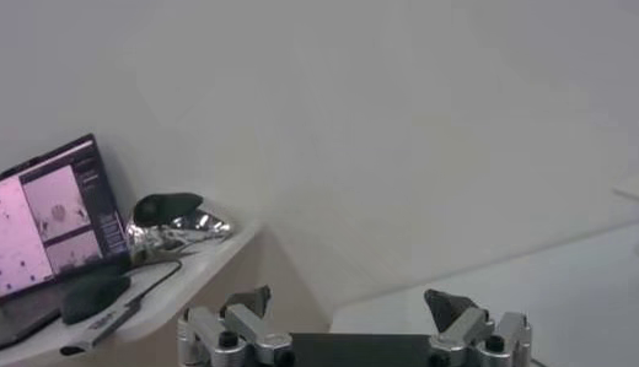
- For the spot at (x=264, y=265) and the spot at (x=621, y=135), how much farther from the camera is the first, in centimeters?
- 18 centimetres
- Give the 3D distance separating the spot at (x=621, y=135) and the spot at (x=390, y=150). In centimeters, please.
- 35 centimetres
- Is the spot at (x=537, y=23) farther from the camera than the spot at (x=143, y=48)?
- no
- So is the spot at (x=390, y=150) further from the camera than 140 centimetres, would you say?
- no
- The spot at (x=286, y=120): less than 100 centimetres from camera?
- yes
